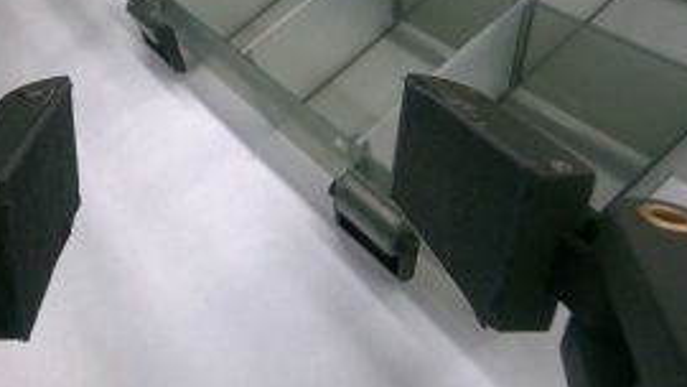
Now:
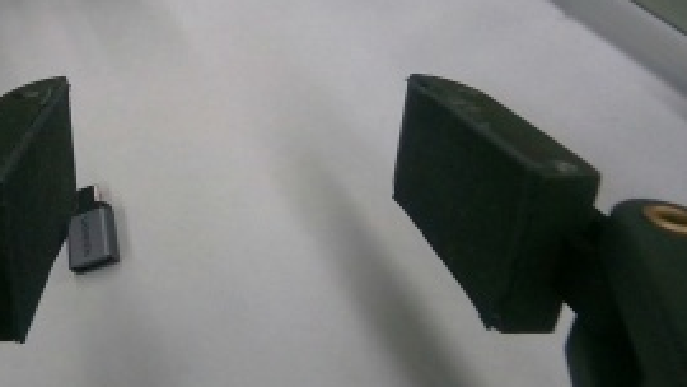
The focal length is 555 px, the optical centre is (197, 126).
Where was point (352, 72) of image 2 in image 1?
[97, 216]
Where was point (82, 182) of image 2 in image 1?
out of view
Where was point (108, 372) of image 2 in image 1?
out of view
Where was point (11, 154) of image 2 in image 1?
on the gripper
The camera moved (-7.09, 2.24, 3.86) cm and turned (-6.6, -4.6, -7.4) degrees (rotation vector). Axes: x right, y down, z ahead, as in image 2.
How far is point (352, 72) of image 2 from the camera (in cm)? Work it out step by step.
In image 1: (97, 216)
Lens distortion: small
With the camera's turn undone = (97, 216) rotated by (6.6, 4.6, 7.4) degrees = (137, 140)
Shift in x = 137 - 352 = -215 px
Pixels from centre = 137 - 197 = -60 px
Depth = (focal length * move right - pixels from centre * move ahead) / shift = (555 * (-7.09) - (-60) * 3.86) / (-215) = (-3934.95 - (-231.6)) / (-215) = -3703.35 / (-215) = 17.2 cm
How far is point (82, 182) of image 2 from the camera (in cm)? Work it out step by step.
In image 1: out of view, so can't triangulate
Depth: about 18.5 cm
